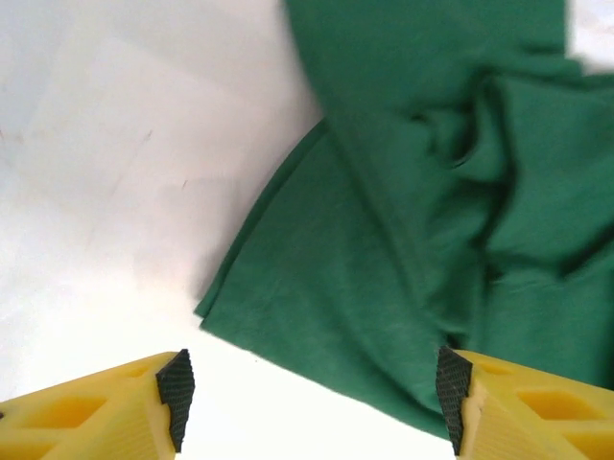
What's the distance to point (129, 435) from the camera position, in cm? Point (129, 435) sits about 6.5 cm away.
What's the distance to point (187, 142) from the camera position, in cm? Point (187, 142) sits about 14.7 cm away.
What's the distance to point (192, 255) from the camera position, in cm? Point (192, 255) sits about 15.1 cm away.
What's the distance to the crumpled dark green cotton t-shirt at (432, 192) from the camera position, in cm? The crumpled dark green cotton t-shirt at (432, 192) sits about 16.7 cm away.
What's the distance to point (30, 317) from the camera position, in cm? Point (30, 317) sits about 13.8 cm away.
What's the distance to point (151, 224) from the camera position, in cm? Point (151, 224) sits about 14.6 cm away.
